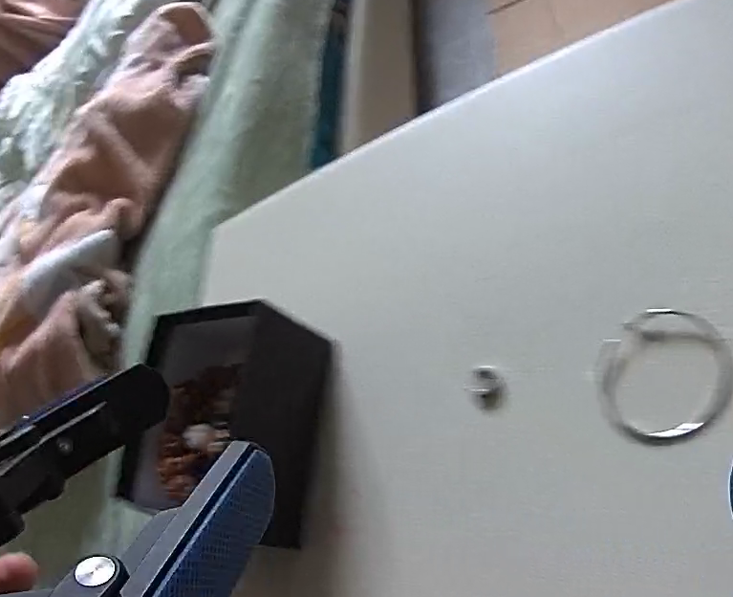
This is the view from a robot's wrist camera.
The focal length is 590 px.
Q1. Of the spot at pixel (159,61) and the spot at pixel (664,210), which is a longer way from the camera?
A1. The spot at pixel (159,61).

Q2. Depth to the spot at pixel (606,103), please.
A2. About 27.2cm.

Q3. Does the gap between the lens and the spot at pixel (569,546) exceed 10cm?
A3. Yes.

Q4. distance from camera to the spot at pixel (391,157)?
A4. About 36.1cm.

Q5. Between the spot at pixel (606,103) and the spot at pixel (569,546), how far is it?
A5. About 21.4cm.

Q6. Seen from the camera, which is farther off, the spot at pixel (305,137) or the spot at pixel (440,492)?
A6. The spot at pixel (305,137).

